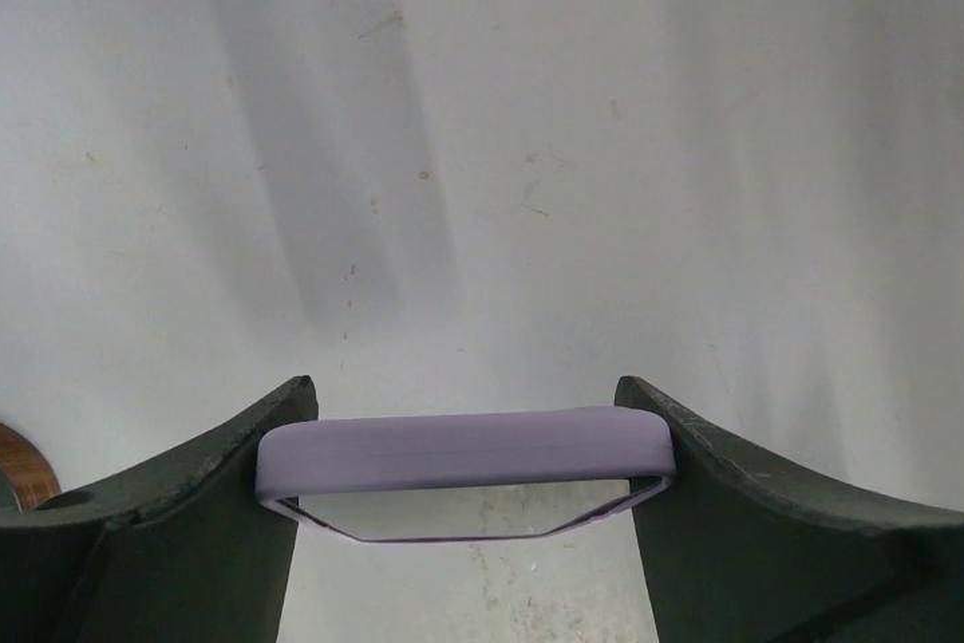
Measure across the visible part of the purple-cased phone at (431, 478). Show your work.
True size ~ 7.2 cm
Edges: (255, 487), (674, 467)
Size in pixels = sqrt((674 - 255)**2 + (487 - 467)**2) = 419 px
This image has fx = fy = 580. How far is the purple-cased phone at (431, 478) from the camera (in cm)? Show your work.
Depth = focal length * true size / size in pixels = 580 * 7.2 / 419 = 10.0 cm
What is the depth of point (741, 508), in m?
0.076
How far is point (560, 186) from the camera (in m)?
0.293
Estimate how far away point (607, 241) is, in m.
0.302
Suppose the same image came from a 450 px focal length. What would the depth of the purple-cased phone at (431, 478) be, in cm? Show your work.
Depth = focal length * true size / size in pixels = 450 * 7.2 / 419 = 7.7 cm
